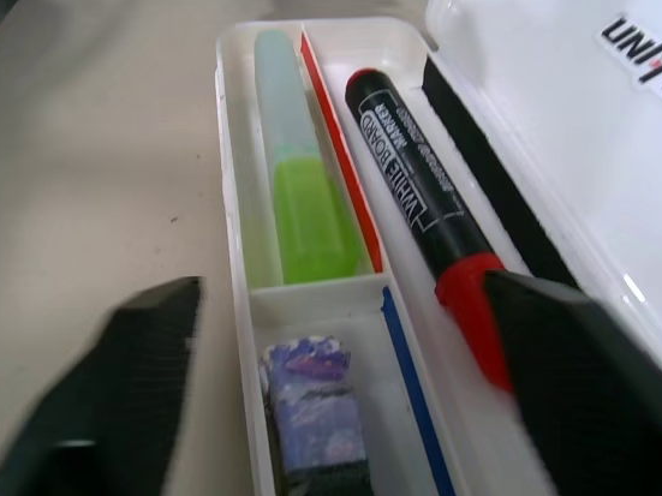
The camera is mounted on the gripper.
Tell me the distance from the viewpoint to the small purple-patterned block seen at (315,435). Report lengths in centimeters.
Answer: Approximately 9.6 centimeters.
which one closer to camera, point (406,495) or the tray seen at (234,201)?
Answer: Point (406,495) is the nearer one.
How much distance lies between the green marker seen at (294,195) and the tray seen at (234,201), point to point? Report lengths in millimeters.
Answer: ~19 millimeters
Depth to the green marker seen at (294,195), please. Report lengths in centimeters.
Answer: 14.3 centimeters from the camera.
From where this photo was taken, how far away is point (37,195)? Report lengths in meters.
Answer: Estimated at 0.163 meters.
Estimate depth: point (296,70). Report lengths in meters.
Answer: I'd say 0.187 meters.
